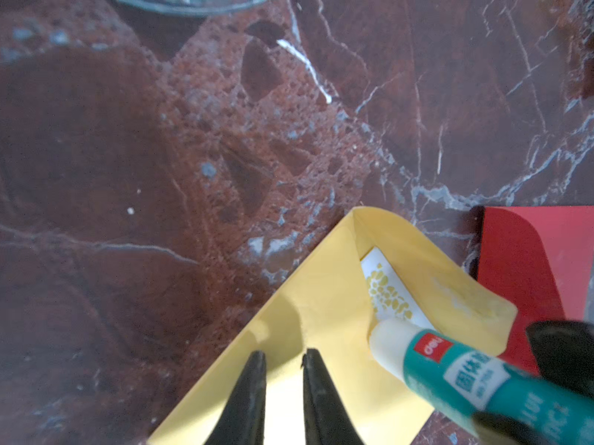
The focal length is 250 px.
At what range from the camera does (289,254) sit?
9.8 cm

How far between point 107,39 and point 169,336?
0.089 m

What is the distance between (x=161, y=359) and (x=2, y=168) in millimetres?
71

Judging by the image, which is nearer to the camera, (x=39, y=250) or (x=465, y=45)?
(x=39, y=250)

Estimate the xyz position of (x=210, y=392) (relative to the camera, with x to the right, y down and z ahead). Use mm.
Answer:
(-33, 60, 92)

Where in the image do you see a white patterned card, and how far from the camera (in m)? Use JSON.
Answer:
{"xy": [388, 293], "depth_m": 0.115}

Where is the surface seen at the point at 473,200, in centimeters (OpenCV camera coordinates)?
(8.9, -1.1, 13.2)

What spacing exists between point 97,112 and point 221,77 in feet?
0.126

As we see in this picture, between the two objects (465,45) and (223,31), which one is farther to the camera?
(465,45)

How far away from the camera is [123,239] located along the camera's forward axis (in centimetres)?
7.7

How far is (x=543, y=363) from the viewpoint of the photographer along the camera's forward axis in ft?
0.237

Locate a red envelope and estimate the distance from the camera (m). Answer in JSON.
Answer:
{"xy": [538, 270], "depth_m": 0.123}

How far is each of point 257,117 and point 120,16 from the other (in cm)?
4.7

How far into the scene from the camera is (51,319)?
7.2 cm

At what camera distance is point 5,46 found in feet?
0.201

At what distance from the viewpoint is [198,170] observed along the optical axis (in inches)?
3.25

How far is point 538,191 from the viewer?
151 mm

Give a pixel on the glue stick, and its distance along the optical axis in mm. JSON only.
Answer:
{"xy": [469, 370], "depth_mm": 76}

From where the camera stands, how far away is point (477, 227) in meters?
0.136

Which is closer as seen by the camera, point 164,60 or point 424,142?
point 164,60
